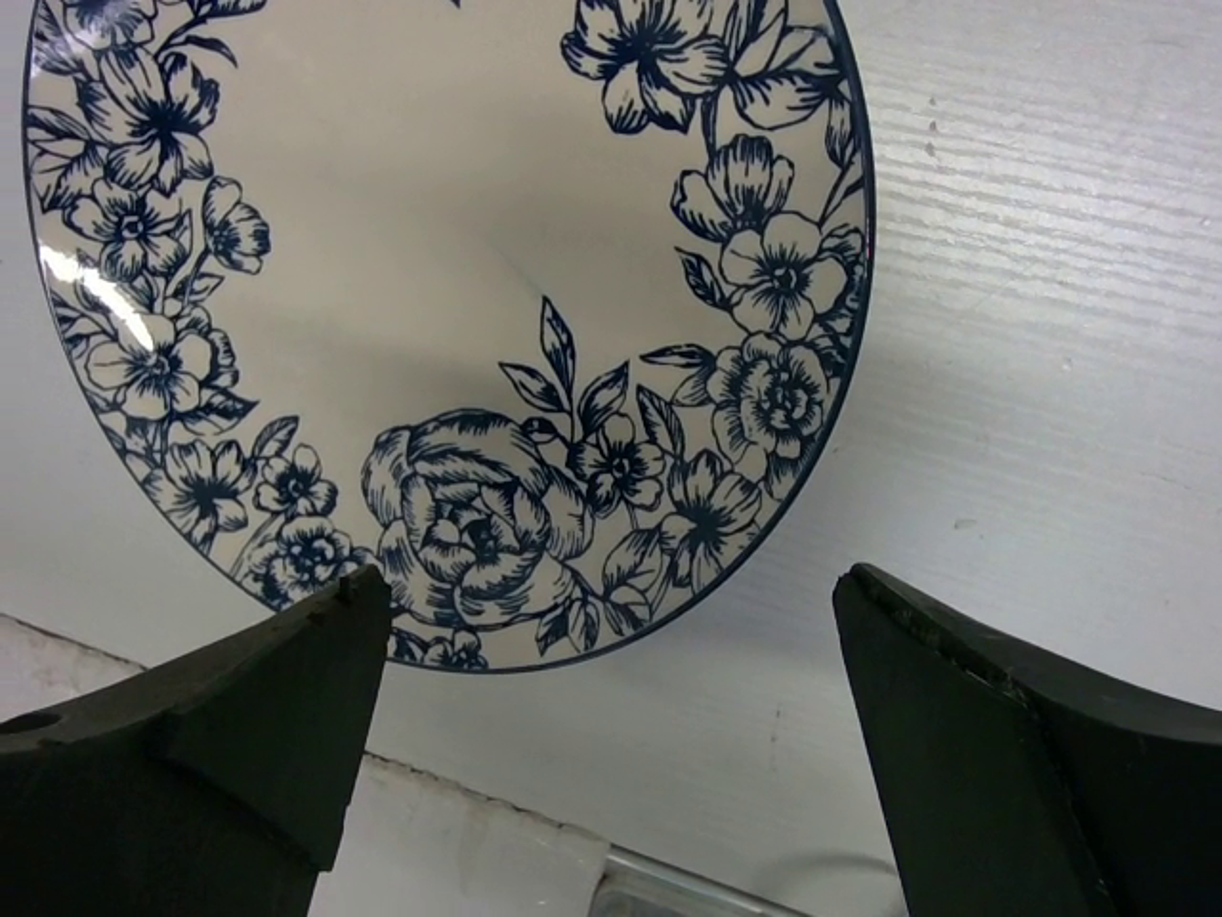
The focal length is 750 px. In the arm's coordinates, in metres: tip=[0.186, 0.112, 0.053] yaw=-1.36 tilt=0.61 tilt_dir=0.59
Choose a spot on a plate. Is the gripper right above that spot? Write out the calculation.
Plate: pixel (472, 297)
Going straight down, the gripper lands at: (646, 522)
Offset right in the picture ≈ -0.046 m
Offset up in the picture ≈ 0.052 m
Picture right, in the arm's axes = (cos(yaw), sin(yaw)) = (cos(-1.36), sin(-1.36)) = (0.209, -0.978)
Picture up, in the arm's axes = (-sin(yaw), cos(yaw)) = (0.978, 0.209)
Move = offset right × picture right + offset up × picture up = -0.046 × (0.209, -0.978) + 0.052 × (0.978, 0.209) = (0.041, 0.056) m
Target = tip + move = (0.186, 0.112) + (0.041, 0.056) = (0.227, 0.168) m
Distance to move = √(0.041² + 0.056²) = 0.069 m
Lined up (within 0.02 m)? 0.069 ≥ 0.02, so no
